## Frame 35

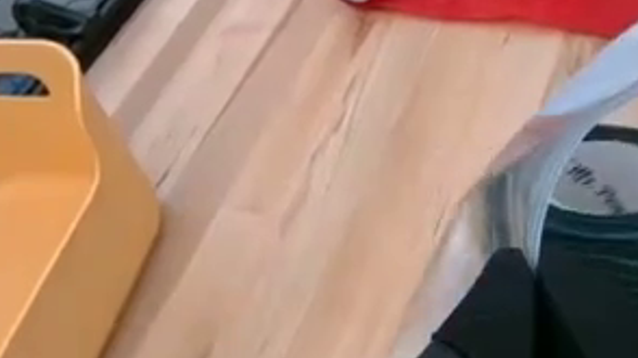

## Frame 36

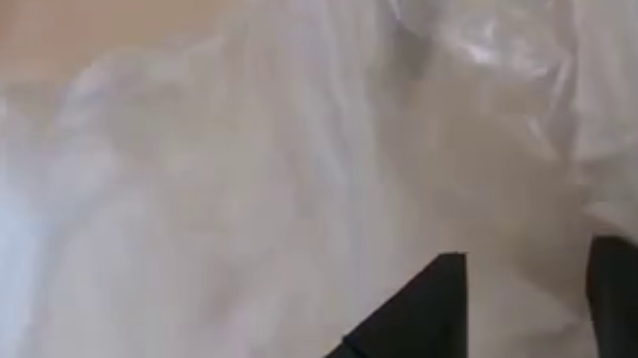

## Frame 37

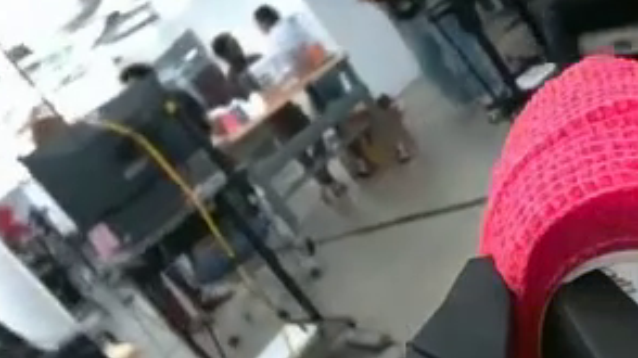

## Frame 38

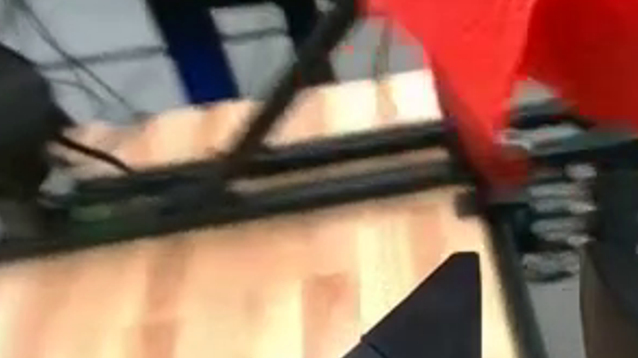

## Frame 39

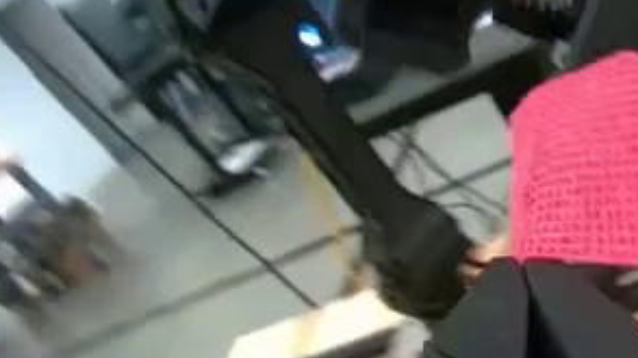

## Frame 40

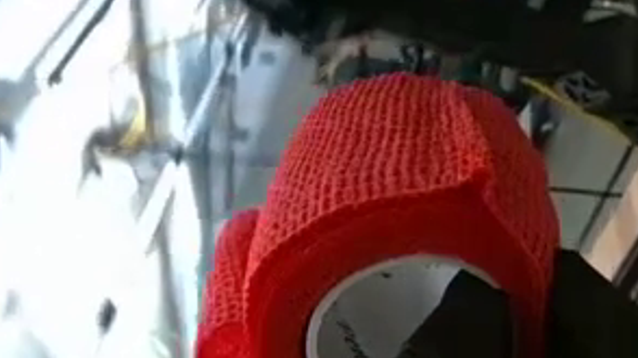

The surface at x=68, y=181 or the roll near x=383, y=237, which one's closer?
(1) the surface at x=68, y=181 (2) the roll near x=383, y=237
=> 2
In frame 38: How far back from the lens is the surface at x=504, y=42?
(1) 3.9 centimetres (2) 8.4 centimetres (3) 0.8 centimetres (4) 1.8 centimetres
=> 2
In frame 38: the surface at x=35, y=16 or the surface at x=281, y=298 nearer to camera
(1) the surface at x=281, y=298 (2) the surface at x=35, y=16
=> 1
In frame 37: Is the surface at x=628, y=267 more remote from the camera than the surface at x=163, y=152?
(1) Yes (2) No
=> 2
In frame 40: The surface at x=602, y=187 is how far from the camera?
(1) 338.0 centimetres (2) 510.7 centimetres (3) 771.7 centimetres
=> 1
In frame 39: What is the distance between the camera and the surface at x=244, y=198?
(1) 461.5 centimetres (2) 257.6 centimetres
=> 1
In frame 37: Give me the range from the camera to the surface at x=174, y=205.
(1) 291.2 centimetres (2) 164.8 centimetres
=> 1
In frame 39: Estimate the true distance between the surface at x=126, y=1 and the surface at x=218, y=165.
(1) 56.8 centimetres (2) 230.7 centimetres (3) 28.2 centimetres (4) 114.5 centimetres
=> 4
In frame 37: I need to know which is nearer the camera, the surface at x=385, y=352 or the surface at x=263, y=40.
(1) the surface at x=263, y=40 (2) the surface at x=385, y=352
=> 2
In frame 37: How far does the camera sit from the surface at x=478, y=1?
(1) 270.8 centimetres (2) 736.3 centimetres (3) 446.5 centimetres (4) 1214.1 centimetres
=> 3
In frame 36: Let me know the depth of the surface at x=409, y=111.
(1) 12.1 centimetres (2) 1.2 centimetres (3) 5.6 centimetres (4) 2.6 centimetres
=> 1
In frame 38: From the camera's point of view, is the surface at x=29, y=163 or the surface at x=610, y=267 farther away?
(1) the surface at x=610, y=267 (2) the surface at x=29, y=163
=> 2
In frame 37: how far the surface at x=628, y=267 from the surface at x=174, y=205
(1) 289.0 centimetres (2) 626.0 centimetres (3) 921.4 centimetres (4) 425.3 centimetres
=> 1
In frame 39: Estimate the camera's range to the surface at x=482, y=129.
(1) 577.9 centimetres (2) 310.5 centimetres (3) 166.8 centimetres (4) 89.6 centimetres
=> 2
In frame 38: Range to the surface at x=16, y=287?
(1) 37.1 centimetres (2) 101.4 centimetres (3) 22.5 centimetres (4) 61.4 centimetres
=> 4
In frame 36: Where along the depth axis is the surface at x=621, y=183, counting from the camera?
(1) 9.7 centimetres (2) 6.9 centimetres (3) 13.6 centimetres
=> 1
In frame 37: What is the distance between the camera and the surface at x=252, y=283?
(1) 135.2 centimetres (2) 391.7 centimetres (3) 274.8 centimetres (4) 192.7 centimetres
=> 2
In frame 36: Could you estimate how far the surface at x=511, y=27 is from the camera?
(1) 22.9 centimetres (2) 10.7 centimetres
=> 2
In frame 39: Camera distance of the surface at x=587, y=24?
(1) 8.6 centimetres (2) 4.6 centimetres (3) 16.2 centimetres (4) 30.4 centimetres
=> 3
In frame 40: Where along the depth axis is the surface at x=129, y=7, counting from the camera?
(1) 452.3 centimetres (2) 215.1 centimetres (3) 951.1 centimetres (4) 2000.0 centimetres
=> 1
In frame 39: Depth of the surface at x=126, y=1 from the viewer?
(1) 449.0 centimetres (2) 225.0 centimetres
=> 1
